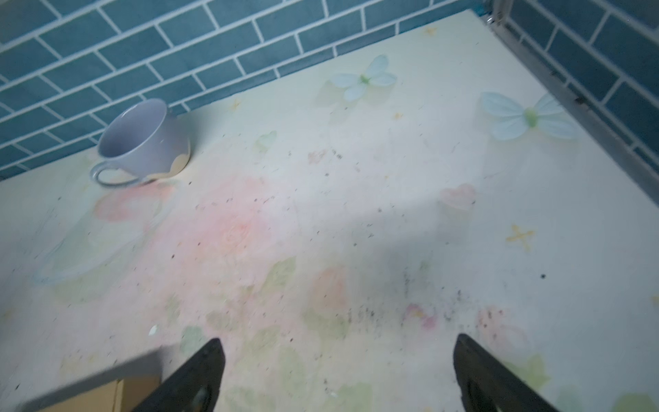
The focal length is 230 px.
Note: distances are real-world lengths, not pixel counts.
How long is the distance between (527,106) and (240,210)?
1.327 ft

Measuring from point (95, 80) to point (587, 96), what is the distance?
83.2 cm

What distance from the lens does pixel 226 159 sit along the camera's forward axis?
392 mm

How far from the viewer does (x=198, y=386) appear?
0.250 feet

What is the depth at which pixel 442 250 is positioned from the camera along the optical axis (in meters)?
0.245

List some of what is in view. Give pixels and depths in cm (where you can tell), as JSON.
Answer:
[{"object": "box", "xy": [131, 392], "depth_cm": 22.3}, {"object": "lilac mug", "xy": [142, 139]}]

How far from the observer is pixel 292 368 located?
8.98 inches

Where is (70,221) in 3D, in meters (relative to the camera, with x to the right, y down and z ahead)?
(-0.481, 0.009, 0.422)

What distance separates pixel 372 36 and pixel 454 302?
1.558 ft

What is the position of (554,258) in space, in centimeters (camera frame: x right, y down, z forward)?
(20.5, 3.7, 21.8)

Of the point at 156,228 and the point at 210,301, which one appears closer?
the point at 210,301

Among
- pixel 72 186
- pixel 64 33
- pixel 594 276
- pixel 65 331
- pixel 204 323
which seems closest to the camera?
pixel 594 276

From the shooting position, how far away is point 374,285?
0.802 feet

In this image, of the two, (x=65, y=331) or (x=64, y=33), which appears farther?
(x=64, y=33)

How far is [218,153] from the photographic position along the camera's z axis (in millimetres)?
404

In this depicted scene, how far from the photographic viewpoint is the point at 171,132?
35.7 centimetres

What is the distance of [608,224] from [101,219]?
2.268 ft

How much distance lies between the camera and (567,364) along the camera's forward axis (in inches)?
7.22
